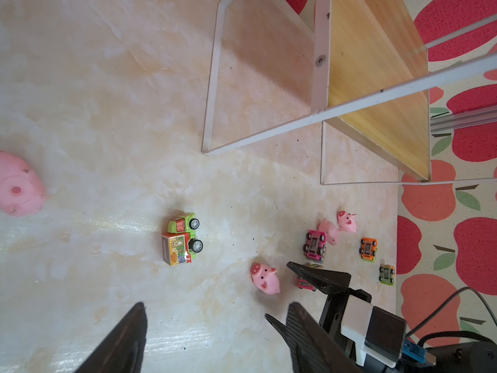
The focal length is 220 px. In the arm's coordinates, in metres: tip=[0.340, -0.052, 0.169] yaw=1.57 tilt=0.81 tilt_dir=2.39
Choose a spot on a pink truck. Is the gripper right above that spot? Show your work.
Pink truck: at (314, 245)
Spot straight below the gripper: (129, 252)
Gap right in the image ≈ 0.312 m
Gap up in the image ≈ -0.019 m, after correcting for the viewing angle (in raw pixels, the point is above the landing spot)
Image right, in the arm's axes = (cos(yaw), sin(yaw)) = (cos(1.57), sin(1.57)) = (0.001, 1.000)
Image up, in the arm's axes = (-sin(yaw), cos(yaw)) = (-1.000, 0.001)
Move = gap right × image right + gap up × image up = 0.312 × (0.001, 1.000) + (-0.019) × (-1.000, 0.001) = (0.019, 0.312) m
Target = tip + move = (0.340, -0.052) + (0.019, 0.312) = (0.359, 0.260) m
Length of the move = √(0.019² + 0.312²) = 0.313 m
Lined up (within 0.02 m)? 0.313 ≥ 0.02, so no
